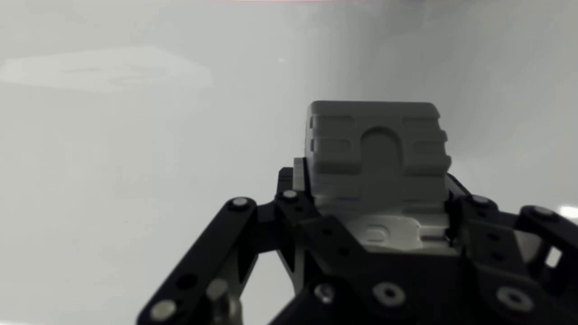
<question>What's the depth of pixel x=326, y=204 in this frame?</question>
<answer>Around 137 millimetres</answer>
